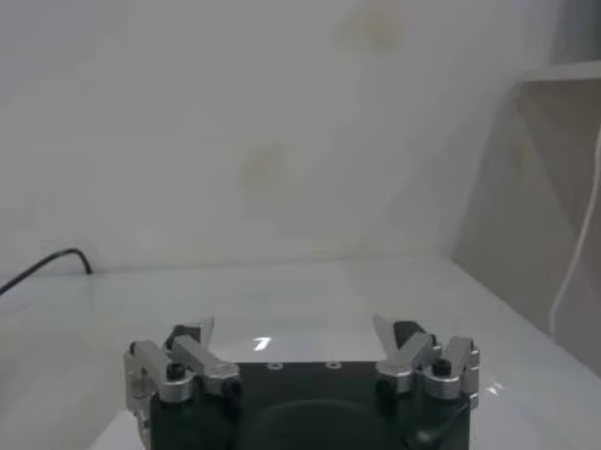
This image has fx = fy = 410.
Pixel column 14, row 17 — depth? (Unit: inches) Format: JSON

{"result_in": 17.8}

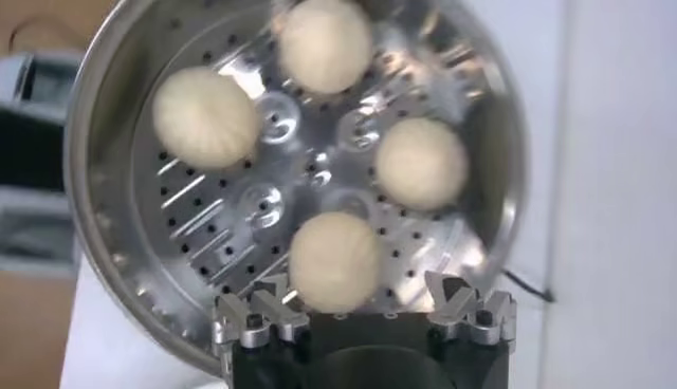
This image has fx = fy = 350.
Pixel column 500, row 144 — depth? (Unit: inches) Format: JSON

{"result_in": 9.7}

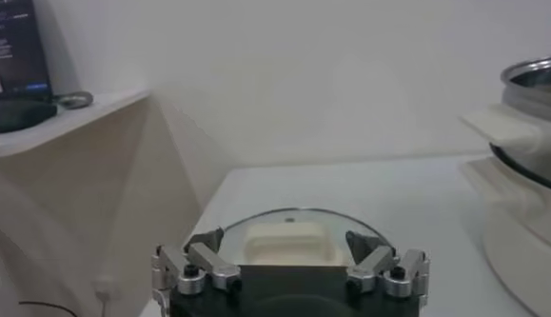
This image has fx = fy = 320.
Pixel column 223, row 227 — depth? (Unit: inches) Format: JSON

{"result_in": 20.1}

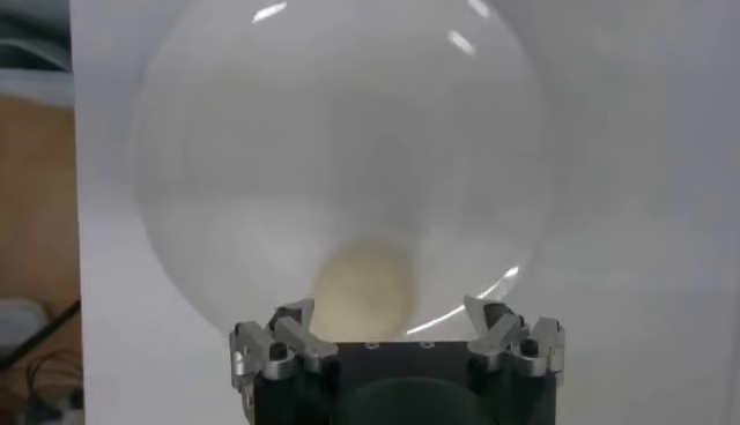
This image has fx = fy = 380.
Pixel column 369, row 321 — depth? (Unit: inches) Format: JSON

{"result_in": 12.0}

